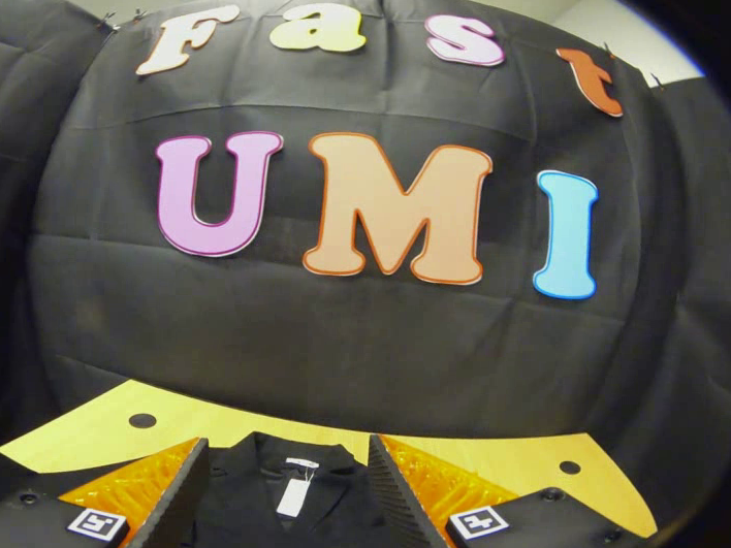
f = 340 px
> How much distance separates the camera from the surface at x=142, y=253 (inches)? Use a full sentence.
Seen from the camera, the surface at x=142, y=253 lies at a depth of 24.9in.
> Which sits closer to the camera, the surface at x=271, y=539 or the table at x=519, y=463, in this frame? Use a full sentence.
The surface at x=271, y=539 and the table at x=519, y=463 differ in depth, and the closer of them is the surface at x=271, y=539.
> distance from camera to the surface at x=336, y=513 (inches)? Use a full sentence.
In this image, the depth of the surface at x=336, y=513 is roughly 14.0in.
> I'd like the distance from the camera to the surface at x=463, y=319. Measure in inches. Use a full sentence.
In camera coordinates, the surface at x=463, y=319 has a depth of 25.2in.
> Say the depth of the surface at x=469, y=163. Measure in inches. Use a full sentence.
The image puts the surface at x=469, y=163 at a depth of 24.2in.
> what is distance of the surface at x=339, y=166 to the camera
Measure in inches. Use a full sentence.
The scene depth at the surface at x=339, y=166 is 24.3in.
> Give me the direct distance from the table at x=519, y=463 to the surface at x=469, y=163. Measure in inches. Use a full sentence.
The estimated distance from the surface at x=469, y=163 to the table at x=519, y=463 is 25.9in.
